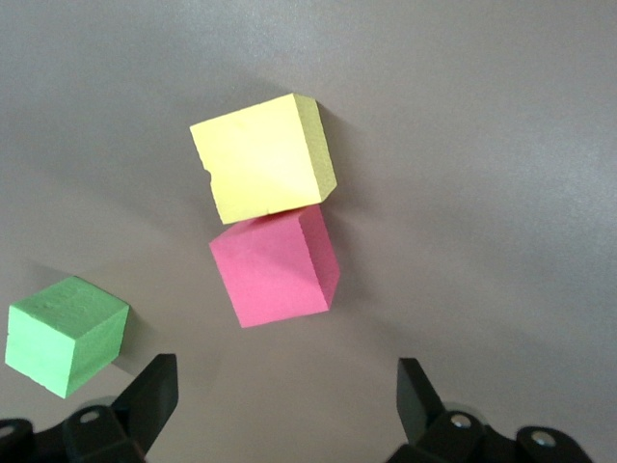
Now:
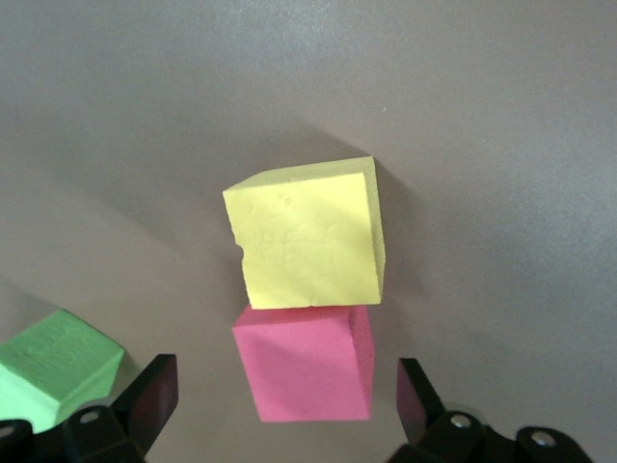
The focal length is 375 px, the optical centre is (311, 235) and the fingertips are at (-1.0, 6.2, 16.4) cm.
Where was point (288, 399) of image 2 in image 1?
[261, 301]
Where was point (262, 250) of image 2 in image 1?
[226, 171]
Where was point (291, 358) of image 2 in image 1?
[259, 262]
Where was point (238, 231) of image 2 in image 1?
[205, 157]
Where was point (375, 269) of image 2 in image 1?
[314, 173]
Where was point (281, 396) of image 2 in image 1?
[254, 300]
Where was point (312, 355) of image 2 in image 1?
[275, 257]
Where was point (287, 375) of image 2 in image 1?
[257, 279]
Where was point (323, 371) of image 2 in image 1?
[286, 271]
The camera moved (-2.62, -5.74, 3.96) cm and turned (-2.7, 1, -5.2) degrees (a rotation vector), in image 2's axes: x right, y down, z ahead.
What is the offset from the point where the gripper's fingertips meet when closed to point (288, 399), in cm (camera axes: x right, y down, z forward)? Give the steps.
Same point in image 1: (261, 301)
Lens distortion: small
Corrected for the turn = (261, 301) rotated by (2.7, -1, 5.2) degrees = (250, 278)
Parallax in y = 278 - 399 = -121 px
Pixels from centre = 278 - 235 = 43 px
Depth = (focal length × move down - pixels from centre × move ahead) / parallax = (375 × (-5.74) - 43 × 3.96) / (-121) = (-2152.5 - 170.28) / (-121) = -2322.78 / (-121) = 19.2 cm
Right of the camera = (x - centre x) × depth / focal length = (288 - 311) × 19.2 / 375 = -1.2 cm
Down from the camera = (y - centre y) × depth / focal length = (399 - 235) × 19.2 / 375 = 8.4 cm
From the fingertips = (right, down, depth) - fingertips = (-1.2, 8.4, 19.2) - (-1.0, 6.2, 16.4) = (-0.2, 2.2, 2.8) cm
Between the fingers? no
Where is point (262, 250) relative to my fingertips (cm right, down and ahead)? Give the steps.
Same point in image 1: (226, 171)
Lens distortion: small
Corrected for the turn = (226, 171) rotated by (2.7, -1, 5.2) degrees = (225, 145)
Parallax in y = 145 - 250 = -105 px
Pixels from centre = 145 - 235 = -90 px
Depth = (focal length × move down - pixels from centre × move ahead) / parallax = (375 × (-5.74) - (-90) × 3.96) / (-105) = (-2152.5 - (-356.4)) / (-105) = -1796.1 / (-105) = 17.1 cm
Right of the camera = (x - centre x) × depth / focal length = (262 - 311) × 17.1 / 375 = -2.2 cm
Down from the camera = (y - centre y) × depth / focal length = (250 - 235) × 17.1 / 375 = 0.7 cm
From the fingertips = (right, down, depth) - fingertips = (-2.2, 0.7, 17.1) - (-1.0, 6.2, 16.4) = (-1.2, -5.5, 0.7) cm
Between the fingers? no
